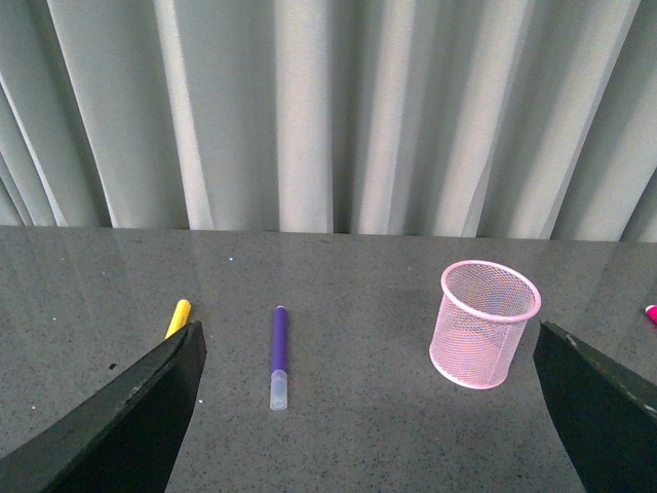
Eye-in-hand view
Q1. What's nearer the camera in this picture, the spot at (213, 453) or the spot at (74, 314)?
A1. spot at (213, 453)

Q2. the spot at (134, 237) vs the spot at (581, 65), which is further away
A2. spot at (134, 237)

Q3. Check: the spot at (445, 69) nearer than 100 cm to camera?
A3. Yep

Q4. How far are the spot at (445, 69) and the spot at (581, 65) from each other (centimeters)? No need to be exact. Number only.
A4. 17

